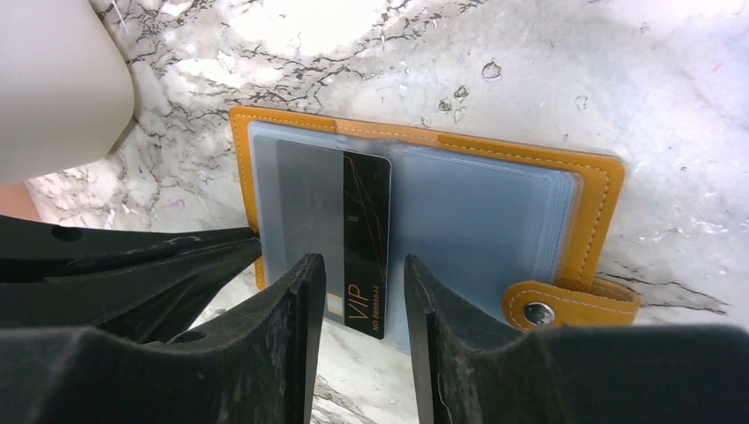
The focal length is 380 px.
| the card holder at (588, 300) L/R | Right. |
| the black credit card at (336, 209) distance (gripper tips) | 30 millimeters. |
